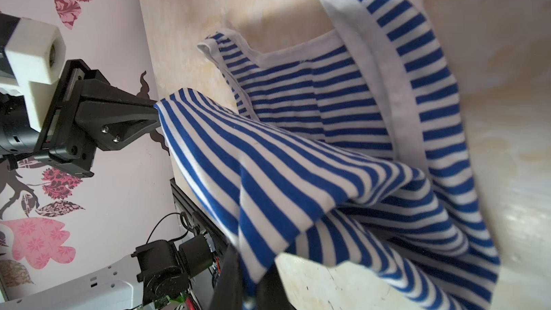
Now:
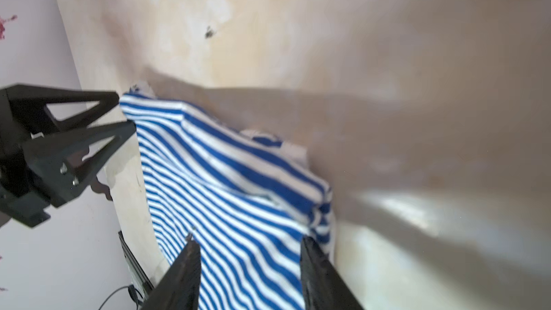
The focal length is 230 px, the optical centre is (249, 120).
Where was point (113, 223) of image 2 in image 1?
[167, 171]
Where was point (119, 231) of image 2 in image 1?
[171, 178]
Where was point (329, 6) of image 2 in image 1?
out of view
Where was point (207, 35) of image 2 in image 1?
out of view
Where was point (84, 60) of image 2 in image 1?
[154, 7]
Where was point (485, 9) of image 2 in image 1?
out of view
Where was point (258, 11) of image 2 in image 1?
out of view
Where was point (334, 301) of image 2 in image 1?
on the gripper
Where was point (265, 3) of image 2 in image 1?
out of view
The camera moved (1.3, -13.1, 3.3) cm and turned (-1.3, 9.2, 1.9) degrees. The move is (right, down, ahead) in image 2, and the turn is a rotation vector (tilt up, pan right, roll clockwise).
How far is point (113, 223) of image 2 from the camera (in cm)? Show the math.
Match in image 1: (167, 171)
Lens distortion: small, but non-square pixels can throw off triangulation
Depth by eye ≈ 66.4 cm
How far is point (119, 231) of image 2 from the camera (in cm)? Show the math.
Match in image 1: (171, 178)
Lens distortion: small, but non-square pixels can throw off triangulation
Depth by eye ≈ 67.5 cm
